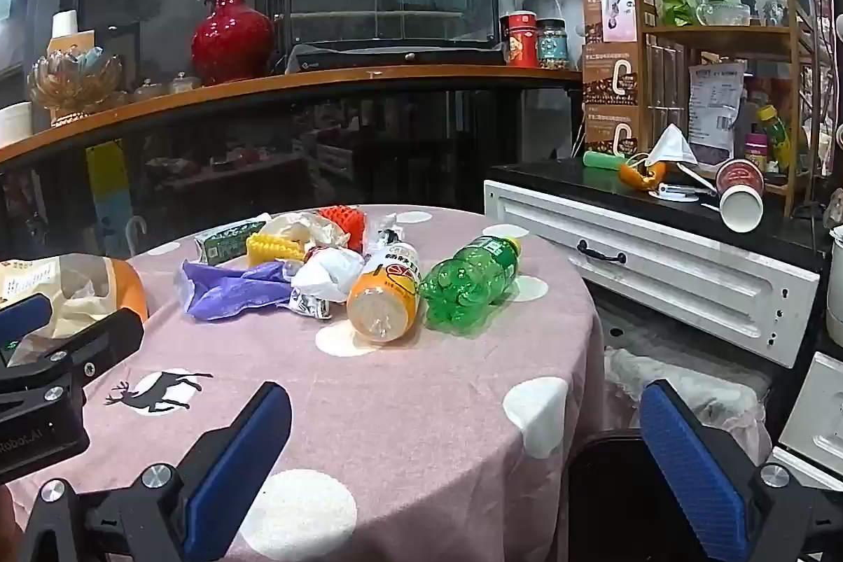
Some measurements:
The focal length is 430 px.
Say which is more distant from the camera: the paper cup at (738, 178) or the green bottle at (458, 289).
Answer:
the paper cup
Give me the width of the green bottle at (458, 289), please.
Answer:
approximately 54 millimeters
